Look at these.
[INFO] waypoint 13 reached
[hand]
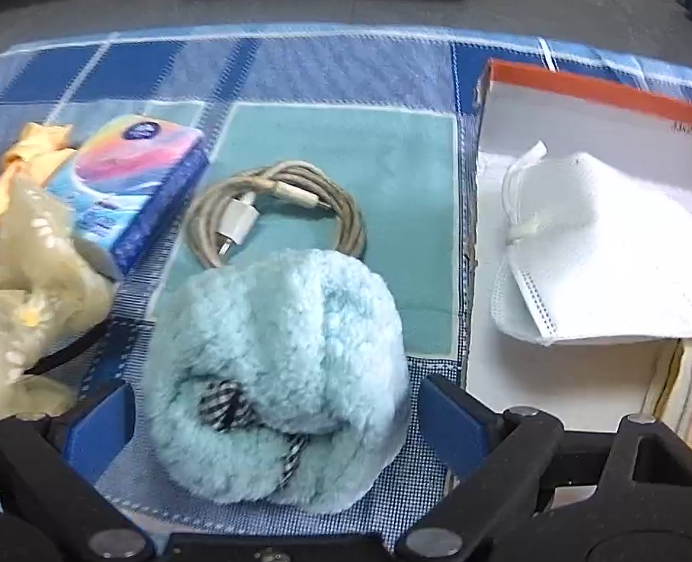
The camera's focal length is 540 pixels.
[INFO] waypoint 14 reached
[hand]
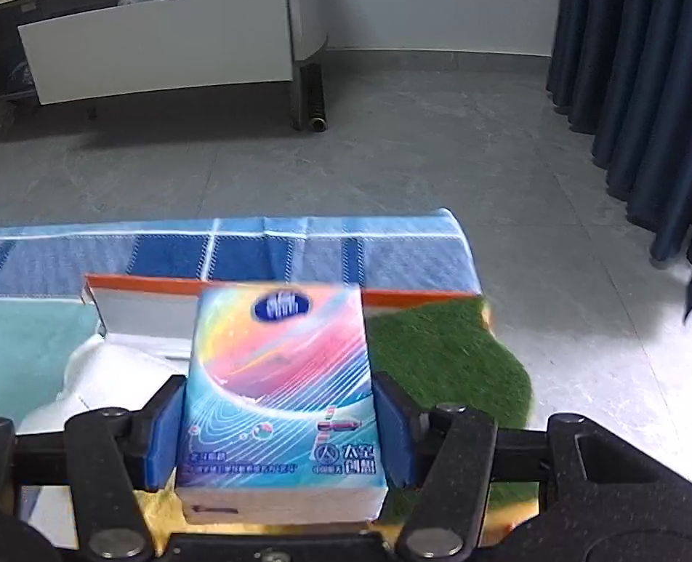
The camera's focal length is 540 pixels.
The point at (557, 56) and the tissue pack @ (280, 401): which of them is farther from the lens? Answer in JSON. {"result": "point at (557, 56)"}
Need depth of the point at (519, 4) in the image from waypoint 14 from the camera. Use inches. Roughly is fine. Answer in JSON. {"result_in": 53}
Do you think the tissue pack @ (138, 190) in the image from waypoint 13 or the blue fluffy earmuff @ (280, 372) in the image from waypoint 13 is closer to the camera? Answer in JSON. {"result": "blue fluffy earmuff"}
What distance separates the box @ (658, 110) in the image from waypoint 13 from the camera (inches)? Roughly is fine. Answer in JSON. {"result_in": 8}
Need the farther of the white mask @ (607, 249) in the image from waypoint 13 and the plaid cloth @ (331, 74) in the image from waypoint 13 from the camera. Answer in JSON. {"result": "plaid cloth"}
